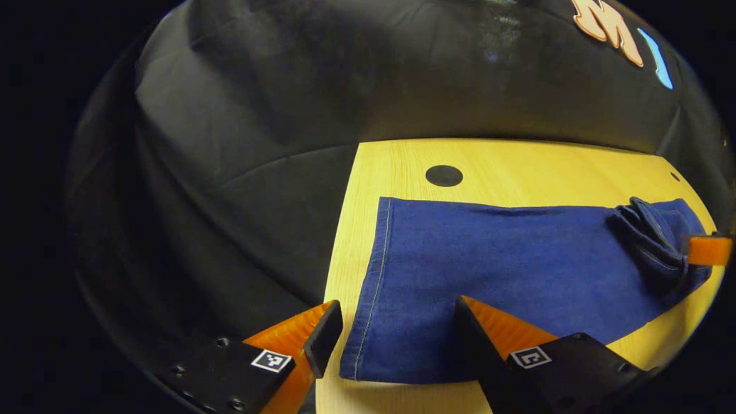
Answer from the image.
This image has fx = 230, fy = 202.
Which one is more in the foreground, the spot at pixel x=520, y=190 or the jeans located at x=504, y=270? jeans located at x=504, y=270
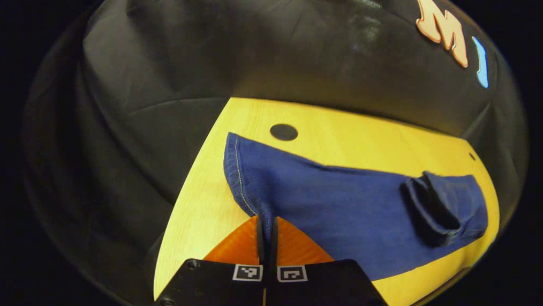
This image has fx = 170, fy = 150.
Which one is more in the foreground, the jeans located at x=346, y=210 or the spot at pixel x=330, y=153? jeans located at x=346, y=210
